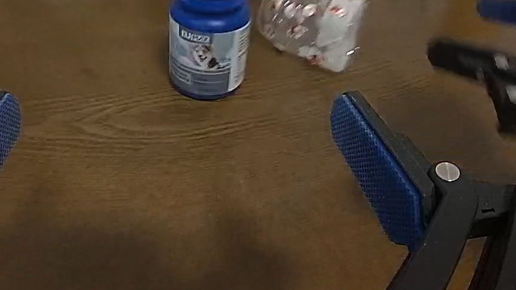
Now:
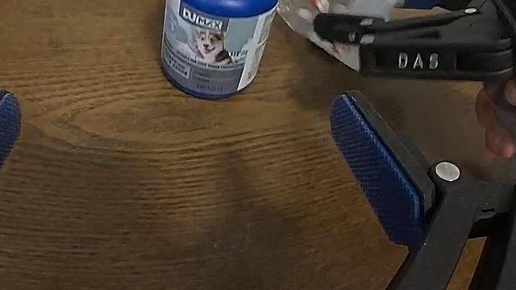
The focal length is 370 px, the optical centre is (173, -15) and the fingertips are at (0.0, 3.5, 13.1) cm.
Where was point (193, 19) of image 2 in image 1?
[189, 37]
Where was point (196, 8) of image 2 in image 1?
[190, 28]
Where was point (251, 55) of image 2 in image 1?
[234, 61]
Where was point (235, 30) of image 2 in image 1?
[219, 42]
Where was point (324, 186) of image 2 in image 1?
[317, 172]
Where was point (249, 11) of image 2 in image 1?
[228, 28]
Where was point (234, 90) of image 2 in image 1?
[226, 90]
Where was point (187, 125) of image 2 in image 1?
[190, 120]
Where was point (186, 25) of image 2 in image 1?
[184, 42]
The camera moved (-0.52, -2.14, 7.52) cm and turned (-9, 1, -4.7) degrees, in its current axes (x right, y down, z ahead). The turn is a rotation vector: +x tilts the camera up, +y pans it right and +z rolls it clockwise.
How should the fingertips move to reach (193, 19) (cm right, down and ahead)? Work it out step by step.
Match in image 1: (189, 37)
Lens distortion: small
With the camera's turn undone = (189, 37) rotated by (9, -1, 4.7) degrees = (181, -21)
Parallax in y = -21 − 19 = -40 px
Pixels from centre = -21 − (-15) = -6 px
Depth = (focal length × move down − pixels from centre × move ahead) ÷ parallax = (370 × (-2.14) − (-6) × 7.52) ÷ (-40) = (-791.8 − (-45.12)) ÷ (-40) = -746.68 ÷ (-40) = 18.7 cm
Right of the camera = (x − centre x) × depth ÷ focal length = (193 − 173) × 18.7 ÷ 370 = 1.0 cm
Down from the camera = (y − centre y) × depth ÷ focal length = (19 − (-15)) × 18.7 ÷ 370 = 1.7 cm
From the fingertips = (right, down, depth) − fingertips = (1.0, 1.7, 18.7) − (0.0, 3.5, 13.1) = (1.0, -1.8, 5.6) cm
Between the fingers? no
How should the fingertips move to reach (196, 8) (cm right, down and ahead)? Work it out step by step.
Match in image 1: (190, 28)
Lens distortion: small
With the camera's turn undone = (190, 28) rotated by (9, -1, 4.7) degrees = (182, -29)
Parallax in y = -29 − 8 = -37 px
Pixels from centre = -29 − (-15) = -14 px
Depth = (focal length × move down − pixels from centre × move ahead) ÷ parallax = (370 × (-2.14) − (-14) × 7.52) ÷ (-37) = (-791.8 − (-105.28)) ÷ (-37) = -686.52 ÷ (-37) = 18.6 cm
Right of the camera = (x − centre x) × depth ÷ focal length = (196 − 173) × 18.6 ÷ 370 = 1.2 cm
Down from the camera = (y − centre y) × depth ÷ focal length = (8 − (-15)) × 18.6 ÷ 370 = 1.2 cm
From the fingertips = (right, down, depth) − fingertips = (1.2, 1.2, 18.6) − (0.0, 3.5, 13.1) = (1.2, -2.3, 5.5) cm
Between the fingers? no
